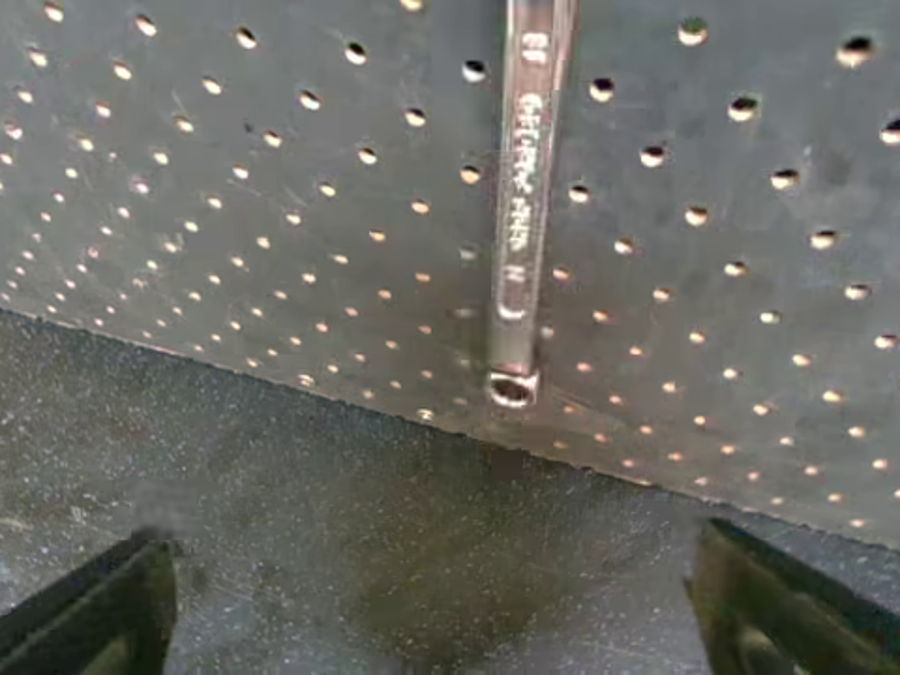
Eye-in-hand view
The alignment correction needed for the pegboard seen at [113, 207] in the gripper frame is 11.1 centimeters left and 2.4 centimeters up.
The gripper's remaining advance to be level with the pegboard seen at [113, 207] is 12.4 centimeters.
